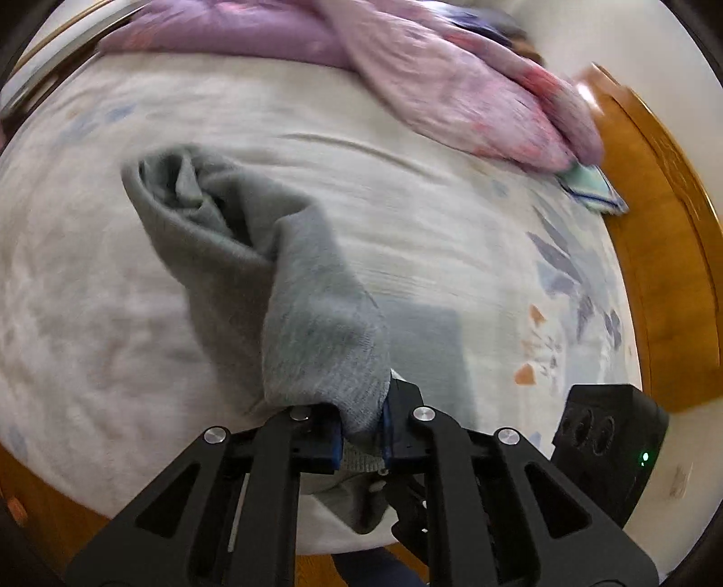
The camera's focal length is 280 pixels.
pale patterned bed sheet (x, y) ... (406,216)
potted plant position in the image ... Not visible.
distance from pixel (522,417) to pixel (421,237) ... 36 cm.
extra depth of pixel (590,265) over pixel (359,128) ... 19 cm.
